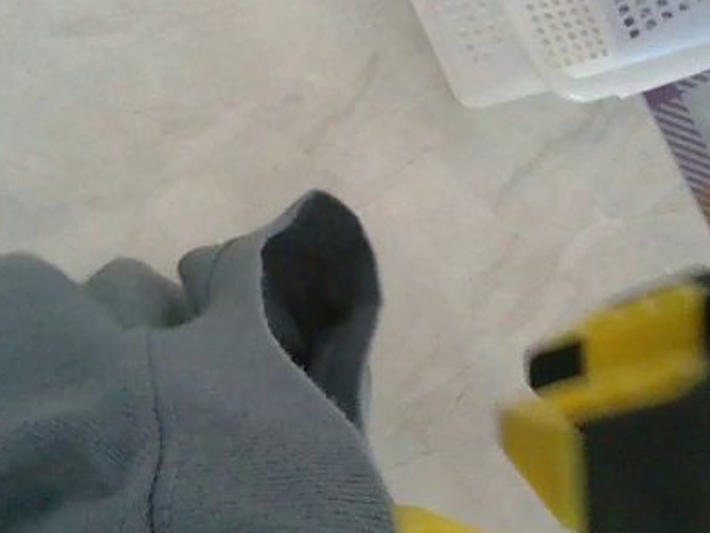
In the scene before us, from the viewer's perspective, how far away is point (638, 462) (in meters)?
0.176

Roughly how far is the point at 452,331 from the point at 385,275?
56 millimetres

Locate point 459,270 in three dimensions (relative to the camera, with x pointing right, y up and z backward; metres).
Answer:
(0.066, -0.002, -0.448)

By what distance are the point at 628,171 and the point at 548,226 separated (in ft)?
0.357

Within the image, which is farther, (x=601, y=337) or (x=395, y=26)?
(x=395, y=26)

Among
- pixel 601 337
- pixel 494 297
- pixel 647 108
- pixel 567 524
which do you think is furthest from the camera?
pixel 647 108

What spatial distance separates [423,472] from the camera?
399 mm

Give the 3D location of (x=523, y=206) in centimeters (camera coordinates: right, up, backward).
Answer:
(11.6, 4.1, -48.8)

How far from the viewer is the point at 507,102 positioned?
0.506m

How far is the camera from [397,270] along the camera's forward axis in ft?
1.396

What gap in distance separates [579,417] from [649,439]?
0.017m

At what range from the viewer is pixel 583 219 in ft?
1.693

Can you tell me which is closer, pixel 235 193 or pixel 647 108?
pixel 235 193

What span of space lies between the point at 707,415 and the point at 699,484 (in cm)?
1.9

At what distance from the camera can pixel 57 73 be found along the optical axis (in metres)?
0.356

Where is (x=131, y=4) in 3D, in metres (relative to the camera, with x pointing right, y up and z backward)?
(-0.119, 0.140, -0.384)

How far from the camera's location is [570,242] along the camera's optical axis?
50.3 cm

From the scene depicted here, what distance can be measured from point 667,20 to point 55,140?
45.1 cm

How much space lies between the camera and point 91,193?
0.349 metres

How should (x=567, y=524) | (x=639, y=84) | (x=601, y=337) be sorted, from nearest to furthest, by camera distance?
(x=567, y=524) → (x=601, y=337) → (x=639, y=84)

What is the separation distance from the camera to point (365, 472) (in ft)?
0.267

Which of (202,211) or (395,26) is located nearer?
(202,211)

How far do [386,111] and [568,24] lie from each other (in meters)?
0.200
